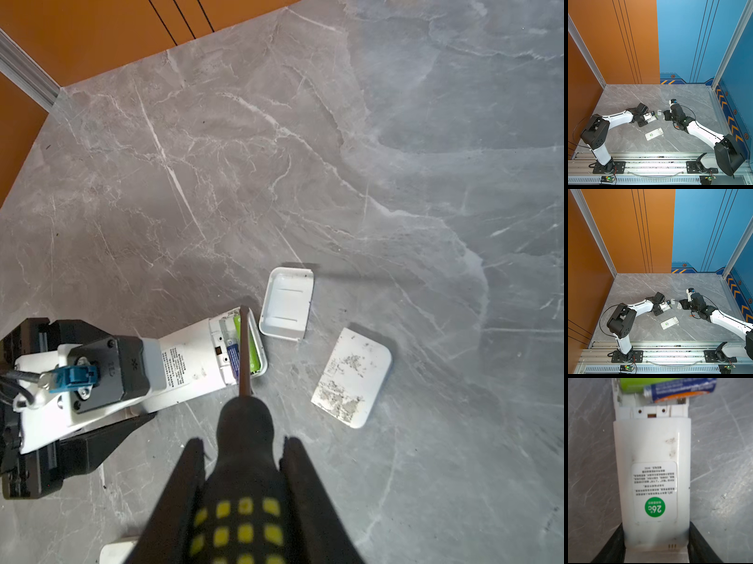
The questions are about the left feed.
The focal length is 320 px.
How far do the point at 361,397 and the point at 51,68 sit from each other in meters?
0.776

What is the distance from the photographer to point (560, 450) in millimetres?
188

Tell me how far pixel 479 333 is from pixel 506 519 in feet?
0.302

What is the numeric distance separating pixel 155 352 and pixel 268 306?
0.354 feet

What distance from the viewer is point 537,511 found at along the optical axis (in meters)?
0.183

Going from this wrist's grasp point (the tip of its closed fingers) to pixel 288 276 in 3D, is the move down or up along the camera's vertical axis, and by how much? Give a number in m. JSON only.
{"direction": "up", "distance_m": 0.053}

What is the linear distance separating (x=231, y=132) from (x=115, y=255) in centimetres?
19.7

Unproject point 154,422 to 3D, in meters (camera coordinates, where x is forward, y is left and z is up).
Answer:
(0.272, 0.114, -0.116)

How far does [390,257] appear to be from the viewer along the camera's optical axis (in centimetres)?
25.2

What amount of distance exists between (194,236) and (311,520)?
0.298 meters

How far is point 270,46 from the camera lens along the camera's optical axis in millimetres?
395

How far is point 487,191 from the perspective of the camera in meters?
0.246

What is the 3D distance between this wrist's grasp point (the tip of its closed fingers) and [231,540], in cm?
3.6

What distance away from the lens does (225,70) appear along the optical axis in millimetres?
414

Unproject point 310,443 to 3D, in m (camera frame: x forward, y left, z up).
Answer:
(0.227, -0.018, -0.104)

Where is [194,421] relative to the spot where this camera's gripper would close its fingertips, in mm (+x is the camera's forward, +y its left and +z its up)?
(165, 62, -61)

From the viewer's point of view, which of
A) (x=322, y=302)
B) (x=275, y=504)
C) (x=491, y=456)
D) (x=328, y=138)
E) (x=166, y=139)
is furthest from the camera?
(x=166, y=139)

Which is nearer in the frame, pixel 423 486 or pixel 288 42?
pixel 423 486

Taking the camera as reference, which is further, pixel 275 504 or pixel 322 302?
pixel 322 302

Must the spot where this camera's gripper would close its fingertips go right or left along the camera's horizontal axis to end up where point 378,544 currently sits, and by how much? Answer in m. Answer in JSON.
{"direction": "right", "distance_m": 0.068}

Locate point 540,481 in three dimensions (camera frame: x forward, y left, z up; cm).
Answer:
(18.6, -13.3, -9.7)

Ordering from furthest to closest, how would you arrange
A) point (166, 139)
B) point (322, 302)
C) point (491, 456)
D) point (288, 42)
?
point (166, 139)
point (288, 42)
point (322, 302)
point (491, 456)

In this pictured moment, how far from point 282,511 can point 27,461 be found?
0.200 metres

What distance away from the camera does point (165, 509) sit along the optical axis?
0.216ft

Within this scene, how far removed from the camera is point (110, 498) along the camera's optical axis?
26.2 cm

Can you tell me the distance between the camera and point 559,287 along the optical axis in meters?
0.212

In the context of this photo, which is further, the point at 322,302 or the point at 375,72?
the point at 375,72
